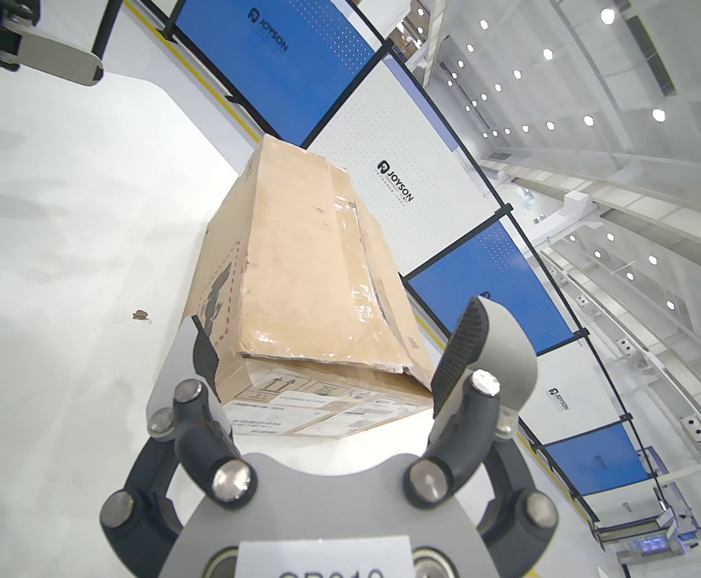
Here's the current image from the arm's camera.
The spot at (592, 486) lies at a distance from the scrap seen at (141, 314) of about 219 in.
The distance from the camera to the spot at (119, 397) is 9 in.
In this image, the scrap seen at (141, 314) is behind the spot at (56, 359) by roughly 3 in.
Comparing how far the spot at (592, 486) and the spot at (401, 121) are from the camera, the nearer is the spot at (401, 121).
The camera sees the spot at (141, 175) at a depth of 15 in.
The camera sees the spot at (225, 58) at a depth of 79 in.
